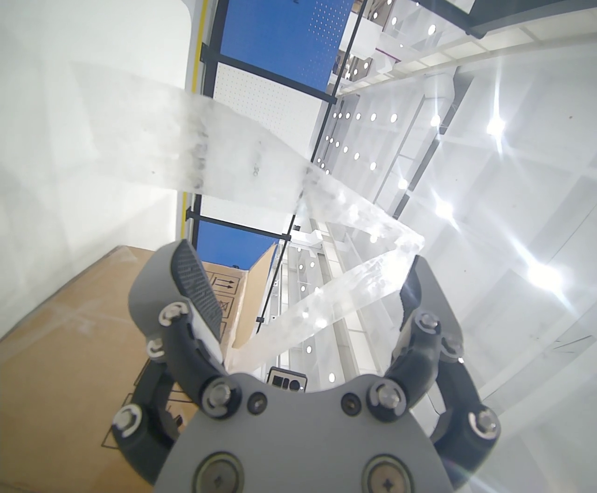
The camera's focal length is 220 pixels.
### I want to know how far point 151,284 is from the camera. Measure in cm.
8.7 centimetres

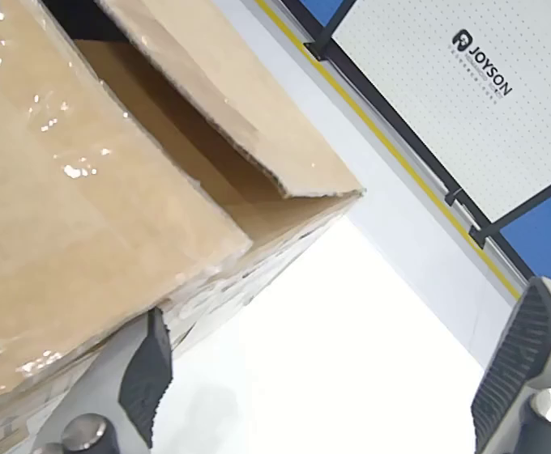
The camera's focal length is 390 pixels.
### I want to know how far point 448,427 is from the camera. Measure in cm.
38.9 centimetres

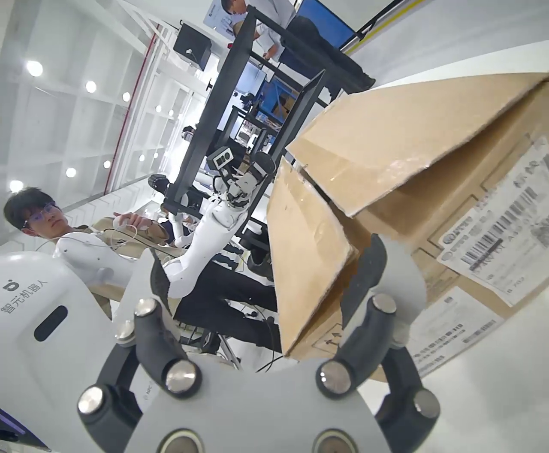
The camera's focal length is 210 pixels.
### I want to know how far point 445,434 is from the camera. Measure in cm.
17.1 centimetres

